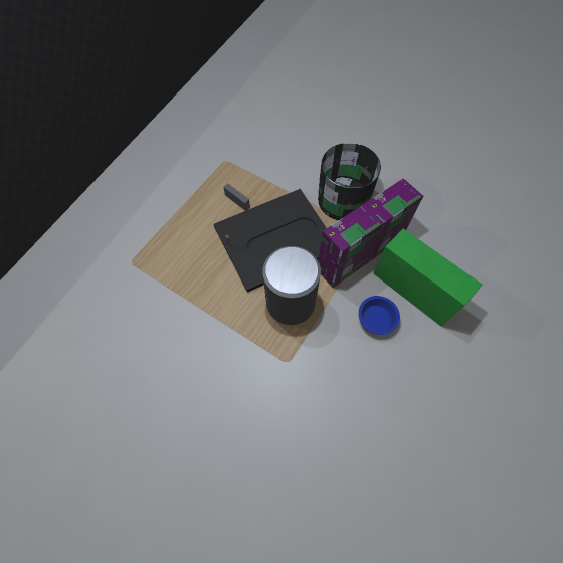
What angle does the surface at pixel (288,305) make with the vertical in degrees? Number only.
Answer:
0
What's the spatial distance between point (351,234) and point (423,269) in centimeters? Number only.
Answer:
11
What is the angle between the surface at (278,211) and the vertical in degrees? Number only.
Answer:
90
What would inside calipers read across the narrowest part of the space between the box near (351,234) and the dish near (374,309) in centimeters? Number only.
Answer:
5
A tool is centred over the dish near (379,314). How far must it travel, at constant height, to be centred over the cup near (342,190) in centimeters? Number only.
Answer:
22
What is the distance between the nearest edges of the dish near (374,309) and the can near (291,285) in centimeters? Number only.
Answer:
6
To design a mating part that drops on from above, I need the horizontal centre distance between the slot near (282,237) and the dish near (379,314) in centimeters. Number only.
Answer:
20
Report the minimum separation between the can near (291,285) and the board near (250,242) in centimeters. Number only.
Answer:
1
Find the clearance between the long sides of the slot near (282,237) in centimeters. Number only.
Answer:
4
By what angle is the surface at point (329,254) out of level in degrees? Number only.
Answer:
90
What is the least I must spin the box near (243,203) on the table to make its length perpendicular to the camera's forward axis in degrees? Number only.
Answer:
42
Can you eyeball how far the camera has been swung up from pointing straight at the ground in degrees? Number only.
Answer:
26
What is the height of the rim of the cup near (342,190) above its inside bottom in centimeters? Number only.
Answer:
8
